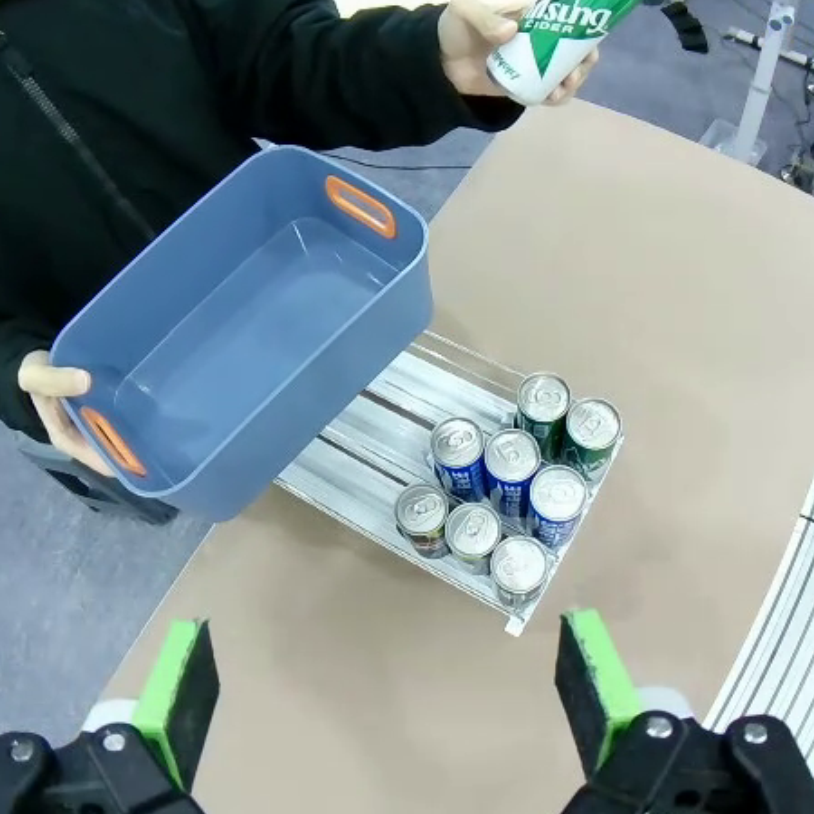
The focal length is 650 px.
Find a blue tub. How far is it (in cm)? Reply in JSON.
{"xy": [274, 301], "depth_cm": 57.1}
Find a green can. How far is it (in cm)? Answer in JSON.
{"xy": [592, 420], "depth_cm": 58.3}
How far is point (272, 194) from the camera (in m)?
0.555
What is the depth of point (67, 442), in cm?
49.6
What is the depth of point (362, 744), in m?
0.640
